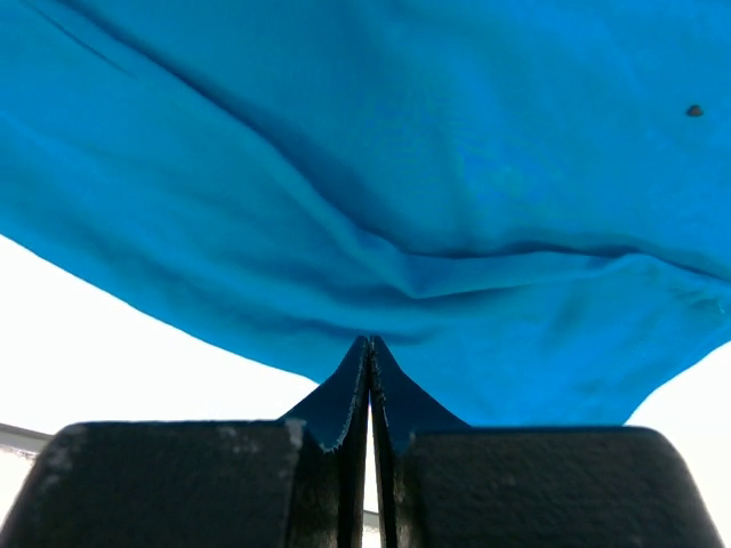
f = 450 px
Find the distance between point [336, 117] and the camera.
Options: 31.2 centimeters | 15.2 centimeters
15.2 centimeters
Find the distance between point [332, 156] and the camera.
Options: 30.8 centimeters | 16.0 centimeters
16.0 centimeters
Find the distance between point [548, 420] and the camera.
Options: 21.5 centimeters | 41.4 centimeters
21.5 centimeters
Find the distance between point [684, 283] and the camera.
Options: 16.7 centimeters | 7.5 centimeters | 5.0 centimeters | 11.2 centimeters
16.7 centimeters
Find the distance between point [601, 177] and the camera.
Options: 25.3 centimeters | 15.3 centimeters
15.3 centimeters
Find the distance between point [302, 164] and the camera.
Options: 8.7 centimeters | 16.3 centimeters
16.3 centimeters
What's the range from the camera to point [377, 356]?
Options: 26.6 centimeters | 56.8 centimeters | 12.5 centimeters | 121.1 centimeters
12.5 centimeters
